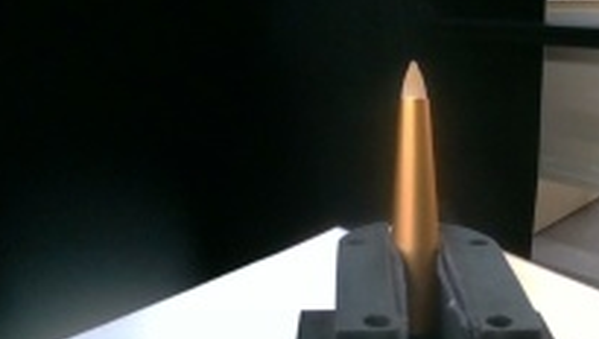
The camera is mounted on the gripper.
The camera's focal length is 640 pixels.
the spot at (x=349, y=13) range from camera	1.41 meters
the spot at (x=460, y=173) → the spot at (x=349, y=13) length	0.43 meters
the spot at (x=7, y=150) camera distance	1.13 meters
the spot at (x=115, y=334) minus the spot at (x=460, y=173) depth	-0.74 meters
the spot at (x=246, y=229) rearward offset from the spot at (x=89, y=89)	0.19 meters
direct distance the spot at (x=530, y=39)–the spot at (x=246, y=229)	0.69 meters
